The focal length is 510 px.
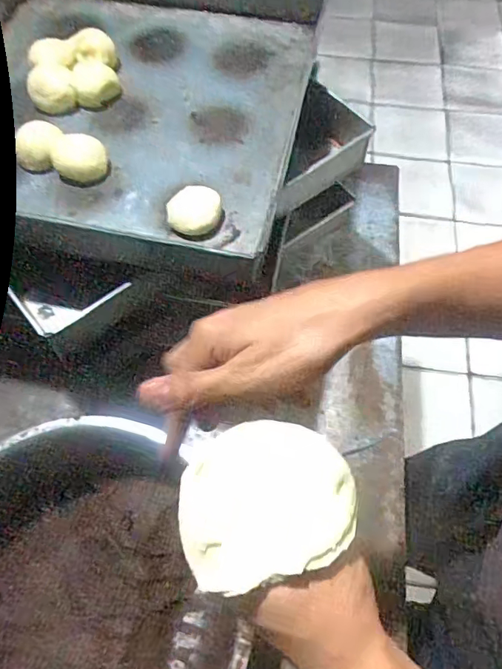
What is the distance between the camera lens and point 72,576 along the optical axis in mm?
572

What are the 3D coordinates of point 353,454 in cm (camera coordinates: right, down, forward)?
(13.5, 15.7, 67.2)

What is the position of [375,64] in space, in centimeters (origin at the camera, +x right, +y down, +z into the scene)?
(52.7, -115.1, 217.4)

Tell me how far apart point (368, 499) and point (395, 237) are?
0.423m

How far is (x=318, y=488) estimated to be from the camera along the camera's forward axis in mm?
260

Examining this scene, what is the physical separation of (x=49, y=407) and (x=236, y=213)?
0.372m

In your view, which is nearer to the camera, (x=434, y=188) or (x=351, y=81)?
(x=434, y=188)

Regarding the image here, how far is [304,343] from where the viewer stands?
11.86 inches

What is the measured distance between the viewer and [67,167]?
0.581 metres

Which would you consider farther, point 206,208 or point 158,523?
point 158,523

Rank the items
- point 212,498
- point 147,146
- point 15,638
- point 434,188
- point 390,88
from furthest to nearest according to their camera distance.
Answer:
point 390,88 → point 434,188 → point 147,146 → point 15,638 → point 212,498

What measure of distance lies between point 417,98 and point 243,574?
225.1cm

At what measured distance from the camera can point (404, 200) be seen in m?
1.753

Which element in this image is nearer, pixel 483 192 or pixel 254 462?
pixel 254 462

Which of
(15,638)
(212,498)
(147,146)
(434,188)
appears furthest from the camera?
(434,188)

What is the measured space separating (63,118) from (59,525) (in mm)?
490

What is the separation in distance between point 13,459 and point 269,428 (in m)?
0.404

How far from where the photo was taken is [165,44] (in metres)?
0.710

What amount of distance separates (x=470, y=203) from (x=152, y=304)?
5.352 ft

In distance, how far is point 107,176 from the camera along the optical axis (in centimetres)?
59.0

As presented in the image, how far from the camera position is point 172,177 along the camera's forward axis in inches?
23.39

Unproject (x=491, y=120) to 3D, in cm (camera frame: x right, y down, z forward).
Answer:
(93.5, -83.1, 198.9)

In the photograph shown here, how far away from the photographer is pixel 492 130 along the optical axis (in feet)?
6.459
